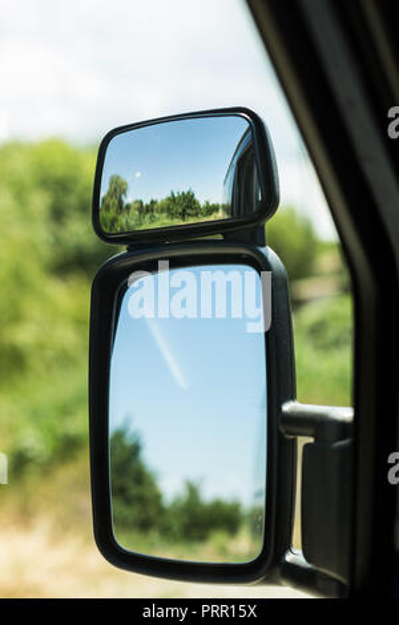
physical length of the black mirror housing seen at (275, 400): 281 mm
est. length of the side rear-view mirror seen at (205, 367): 403 mm
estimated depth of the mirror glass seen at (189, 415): 1188 mm
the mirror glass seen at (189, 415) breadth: 148 mm
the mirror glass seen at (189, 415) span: 273 mm
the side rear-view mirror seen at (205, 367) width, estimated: 177 mm
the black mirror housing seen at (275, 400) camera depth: 994 mm
